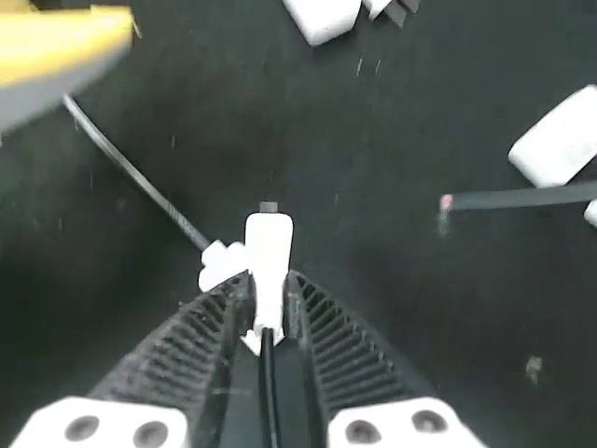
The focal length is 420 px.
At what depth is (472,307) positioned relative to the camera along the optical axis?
0.733ft

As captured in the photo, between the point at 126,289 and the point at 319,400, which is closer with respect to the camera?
the point at 319,400

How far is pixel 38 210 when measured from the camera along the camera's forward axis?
8.53 inches

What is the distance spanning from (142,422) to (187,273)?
0.493 feet

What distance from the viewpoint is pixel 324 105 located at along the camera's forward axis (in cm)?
22.4

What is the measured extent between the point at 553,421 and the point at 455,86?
18.4 centimetres

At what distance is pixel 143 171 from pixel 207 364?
155mm

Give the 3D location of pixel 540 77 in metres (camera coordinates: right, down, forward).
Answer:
(0.133, -0.075, 0.229)

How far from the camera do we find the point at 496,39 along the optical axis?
229mm

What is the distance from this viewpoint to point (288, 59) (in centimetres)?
22.4

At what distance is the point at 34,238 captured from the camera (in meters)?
0.216

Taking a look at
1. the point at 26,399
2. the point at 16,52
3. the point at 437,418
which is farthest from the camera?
the point at 26,399

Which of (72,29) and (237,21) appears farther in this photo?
(237,21)

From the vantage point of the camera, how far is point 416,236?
224 mm

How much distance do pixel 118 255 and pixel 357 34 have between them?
0.560 ft

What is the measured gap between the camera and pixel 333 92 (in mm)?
225

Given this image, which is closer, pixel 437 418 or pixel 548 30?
pixel 437 418

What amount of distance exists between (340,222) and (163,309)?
0.102m

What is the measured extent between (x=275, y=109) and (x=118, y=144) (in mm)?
83

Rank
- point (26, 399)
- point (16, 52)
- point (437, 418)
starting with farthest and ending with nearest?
point (26, 399) > point (16, 52) > point (437, 418)

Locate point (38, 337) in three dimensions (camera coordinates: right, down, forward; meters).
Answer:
(-0.128, 0.060, 0.214)

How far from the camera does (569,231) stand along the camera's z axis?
0.744ft

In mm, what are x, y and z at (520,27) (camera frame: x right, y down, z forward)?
(123, -103, 230)
